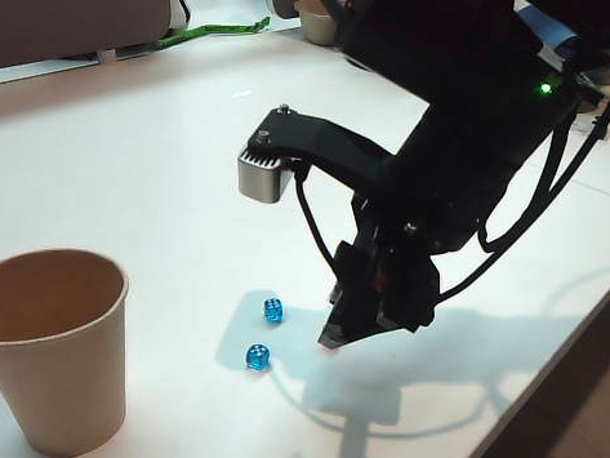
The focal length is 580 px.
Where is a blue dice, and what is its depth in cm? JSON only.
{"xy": [257, 355], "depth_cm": 37.7}
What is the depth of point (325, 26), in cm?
97.7
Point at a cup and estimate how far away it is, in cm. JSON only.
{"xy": [39, 316], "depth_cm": 31.6}
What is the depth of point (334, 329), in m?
0.348
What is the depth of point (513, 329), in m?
0.441
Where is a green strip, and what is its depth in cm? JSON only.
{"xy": [205, 30], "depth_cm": 97.1}
